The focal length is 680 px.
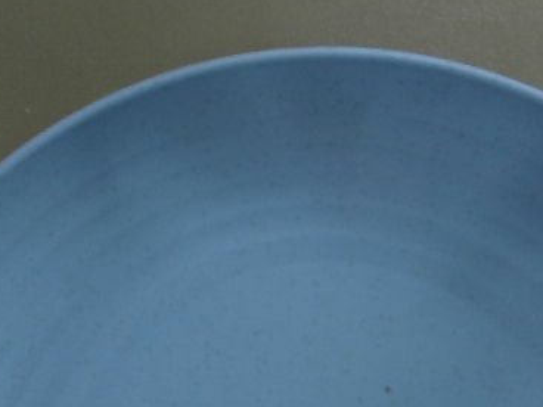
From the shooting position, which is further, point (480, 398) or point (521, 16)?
point (521, 16)

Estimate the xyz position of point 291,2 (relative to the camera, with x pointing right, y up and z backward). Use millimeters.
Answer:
(6, 56, -193)

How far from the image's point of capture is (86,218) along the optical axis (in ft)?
0.550

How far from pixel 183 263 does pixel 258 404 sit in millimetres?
40

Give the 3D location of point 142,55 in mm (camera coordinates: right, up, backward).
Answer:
(-36, 41, -192)

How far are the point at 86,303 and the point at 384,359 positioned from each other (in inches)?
2.97

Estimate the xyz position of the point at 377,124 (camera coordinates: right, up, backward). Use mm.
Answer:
(25, 19, -164)

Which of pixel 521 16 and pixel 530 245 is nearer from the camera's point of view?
pixel 530 245

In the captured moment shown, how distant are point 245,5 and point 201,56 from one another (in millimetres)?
19

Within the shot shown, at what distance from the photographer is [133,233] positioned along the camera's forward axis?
0.563 feet

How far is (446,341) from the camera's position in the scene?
0.546ft

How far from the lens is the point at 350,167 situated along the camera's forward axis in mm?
170

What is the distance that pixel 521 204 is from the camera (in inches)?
6.45

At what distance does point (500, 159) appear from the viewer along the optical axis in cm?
16.1

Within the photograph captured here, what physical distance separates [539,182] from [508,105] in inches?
0.82

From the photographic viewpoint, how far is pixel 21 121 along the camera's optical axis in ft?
0.624

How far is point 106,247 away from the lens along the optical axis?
17.1cm

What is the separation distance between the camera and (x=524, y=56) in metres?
0.185

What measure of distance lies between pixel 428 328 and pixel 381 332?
12 mm

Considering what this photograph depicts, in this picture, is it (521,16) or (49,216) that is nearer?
(49,216)

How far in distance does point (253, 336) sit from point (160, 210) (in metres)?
0.039
